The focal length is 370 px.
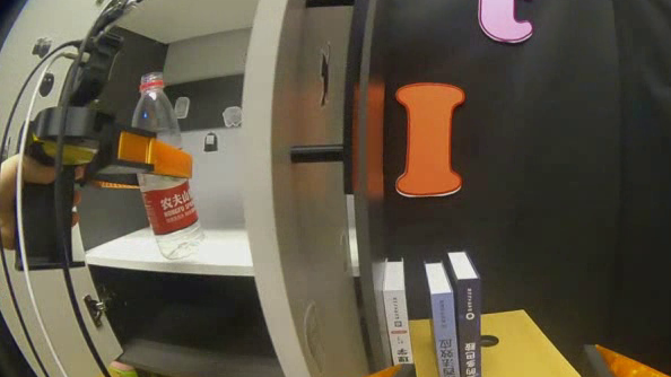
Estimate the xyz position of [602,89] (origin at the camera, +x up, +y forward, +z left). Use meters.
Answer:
(0.350, 0.796, -0.731)

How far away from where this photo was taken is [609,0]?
759 mm

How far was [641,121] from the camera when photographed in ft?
2.42

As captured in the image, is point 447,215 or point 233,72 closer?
point 233,72

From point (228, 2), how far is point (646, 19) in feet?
3.68

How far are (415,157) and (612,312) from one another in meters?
0.83

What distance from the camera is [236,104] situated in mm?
770

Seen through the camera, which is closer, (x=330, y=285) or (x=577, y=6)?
(x=330, y=285)

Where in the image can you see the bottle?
[163,183]

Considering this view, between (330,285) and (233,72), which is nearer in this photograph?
(330,285)

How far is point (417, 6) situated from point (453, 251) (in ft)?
2.54

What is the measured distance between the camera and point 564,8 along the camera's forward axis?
80.9 cm

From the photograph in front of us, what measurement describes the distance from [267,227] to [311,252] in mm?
74

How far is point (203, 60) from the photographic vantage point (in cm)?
76.3

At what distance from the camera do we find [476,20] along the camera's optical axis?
2.816 ft

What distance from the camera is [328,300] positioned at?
26.7 cm

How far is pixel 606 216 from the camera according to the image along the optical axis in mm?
816

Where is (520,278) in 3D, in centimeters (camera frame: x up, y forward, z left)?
(-29.1, 88.6, -50.4)
